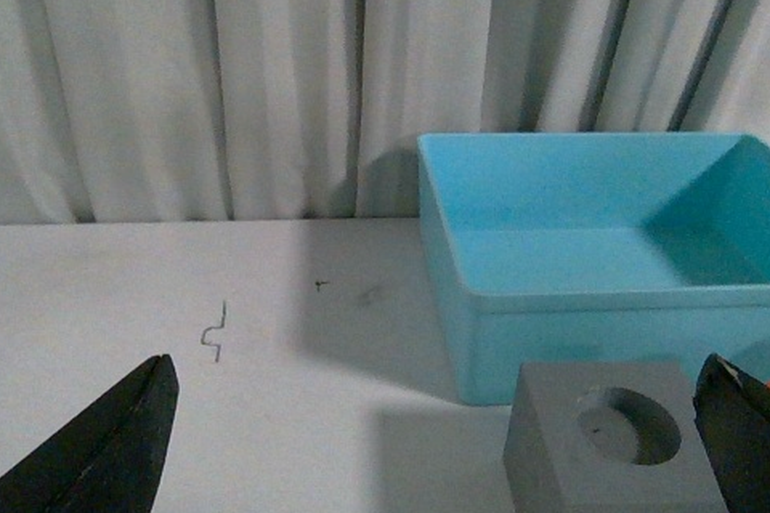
Looking at the image, does the round-recess cube at (620, 478) sit to the right of the end effector?
[1] Yes [2] No
1
Forward gap along the gripper's axis between gripper tips and the round-recess cube at (620, 478)?
[1] 17.3cm [2] 11.3cm
2
